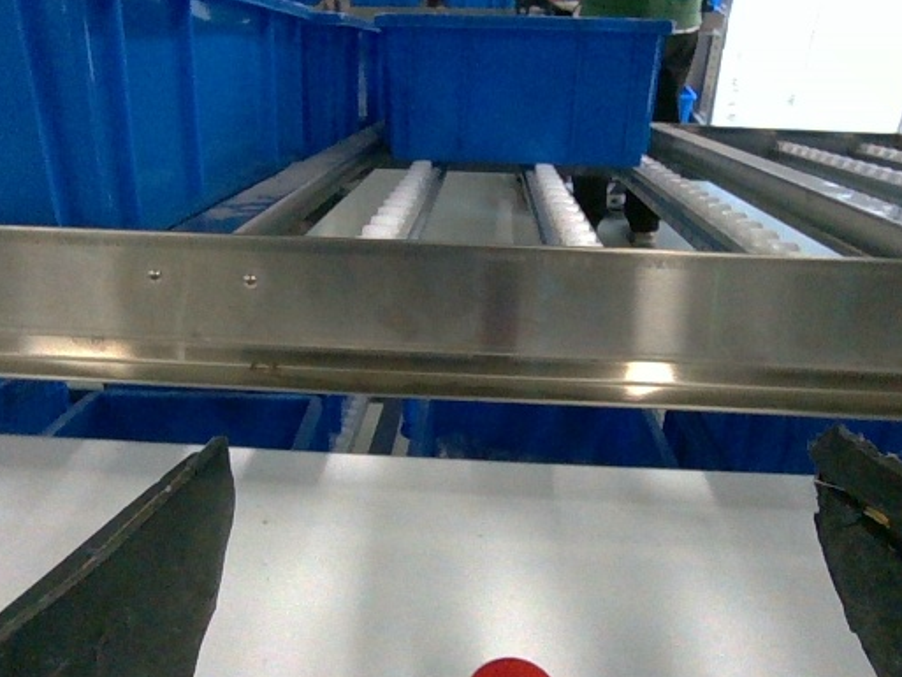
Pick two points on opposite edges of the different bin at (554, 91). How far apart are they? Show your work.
Real span ≈ 32.7 cm
Edges: (384, 87), (653, 94)
Span in pixels = sqrt((653 - 384)^2 + (94 - 87)^2) = 269 px
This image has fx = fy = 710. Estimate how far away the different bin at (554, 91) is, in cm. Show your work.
Distance = focal length * real span / span in pixels = 710 * 32.7 / 269 = 86.3 cm
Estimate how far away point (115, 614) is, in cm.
7.6
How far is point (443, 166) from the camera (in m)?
0.928
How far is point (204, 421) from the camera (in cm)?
107.3
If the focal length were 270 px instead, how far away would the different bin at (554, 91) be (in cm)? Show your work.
Distance = focal length * real span / span in pixels = 270 * 32.7 / 269 = 32.8 cm
